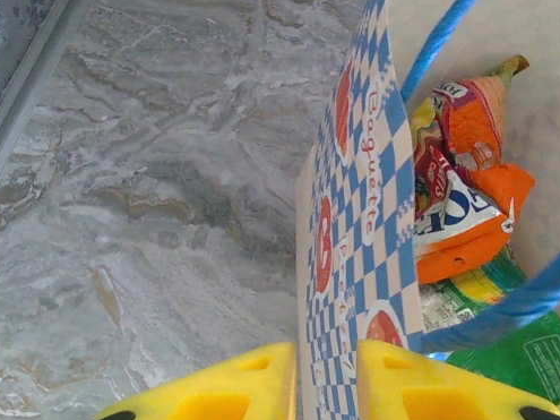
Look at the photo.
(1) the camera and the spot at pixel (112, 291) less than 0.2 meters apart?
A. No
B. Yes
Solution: A.
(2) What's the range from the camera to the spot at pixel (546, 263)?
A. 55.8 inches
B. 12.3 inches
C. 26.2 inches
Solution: B.
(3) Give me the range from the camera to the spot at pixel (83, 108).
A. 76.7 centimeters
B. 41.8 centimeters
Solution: B.
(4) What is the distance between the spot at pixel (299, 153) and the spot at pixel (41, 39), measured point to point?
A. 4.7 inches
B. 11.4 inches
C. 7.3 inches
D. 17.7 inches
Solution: B.
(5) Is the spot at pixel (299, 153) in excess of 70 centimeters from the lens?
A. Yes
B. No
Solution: B.
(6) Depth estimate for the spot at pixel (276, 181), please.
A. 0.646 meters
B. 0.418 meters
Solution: B.
